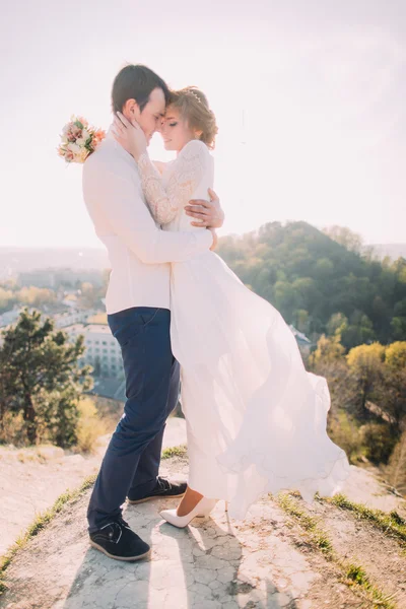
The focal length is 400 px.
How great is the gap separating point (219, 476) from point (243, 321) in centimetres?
93

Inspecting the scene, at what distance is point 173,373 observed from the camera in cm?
252

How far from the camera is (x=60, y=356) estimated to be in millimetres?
11984

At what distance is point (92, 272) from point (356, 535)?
6787cm

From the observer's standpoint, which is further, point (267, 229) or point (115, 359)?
point (267, 229)

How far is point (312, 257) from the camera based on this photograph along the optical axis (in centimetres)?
5319

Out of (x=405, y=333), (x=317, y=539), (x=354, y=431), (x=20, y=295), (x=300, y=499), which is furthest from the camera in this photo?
(x=20, y=295)

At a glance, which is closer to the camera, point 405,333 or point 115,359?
point 405,333

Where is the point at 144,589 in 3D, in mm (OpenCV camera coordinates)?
(-317, 1547, 2199)

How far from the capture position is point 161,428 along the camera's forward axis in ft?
9.20

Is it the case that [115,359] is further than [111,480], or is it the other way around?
[115,359]

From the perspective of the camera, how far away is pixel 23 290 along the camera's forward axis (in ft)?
190

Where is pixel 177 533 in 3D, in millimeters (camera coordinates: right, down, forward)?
(-172, 1519, 2686)

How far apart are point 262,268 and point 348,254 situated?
12063mm

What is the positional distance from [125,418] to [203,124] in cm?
188

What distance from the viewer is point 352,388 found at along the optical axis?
992 inches

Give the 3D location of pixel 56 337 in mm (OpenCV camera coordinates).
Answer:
(-4442, 999, 12258)

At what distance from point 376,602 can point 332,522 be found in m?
1.27

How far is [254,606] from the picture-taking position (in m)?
2.10

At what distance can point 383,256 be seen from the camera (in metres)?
52.6

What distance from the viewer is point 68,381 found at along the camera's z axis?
497 inches

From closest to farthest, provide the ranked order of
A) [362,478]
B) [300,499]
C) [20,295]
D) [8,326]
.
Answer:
[300,499] → [362,478] → [8,326] → [20,295]

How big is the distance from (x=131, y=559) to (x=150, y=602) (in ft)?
1.05
